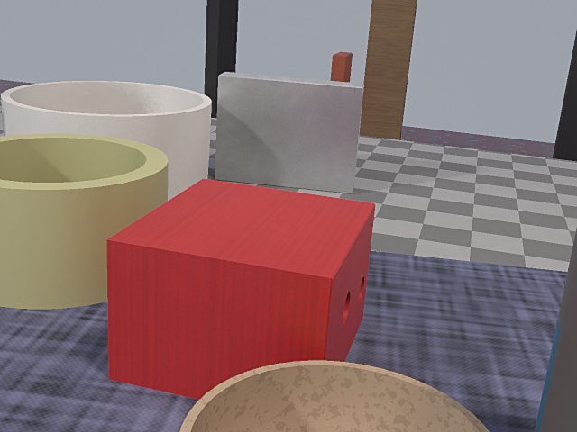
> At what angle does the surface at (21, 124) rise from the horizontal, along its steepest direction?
89 degrees
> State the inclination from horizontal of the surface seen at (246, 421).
78 degrees
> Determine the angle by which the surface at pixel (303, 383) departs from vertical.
3 degrees
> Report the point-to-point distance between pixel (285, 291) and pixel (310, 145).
25.4 centimetres
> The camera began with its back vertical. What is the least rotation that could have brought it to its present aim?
19 degrees
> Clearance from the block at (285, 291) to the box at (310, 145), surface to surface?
16.9 centimetres
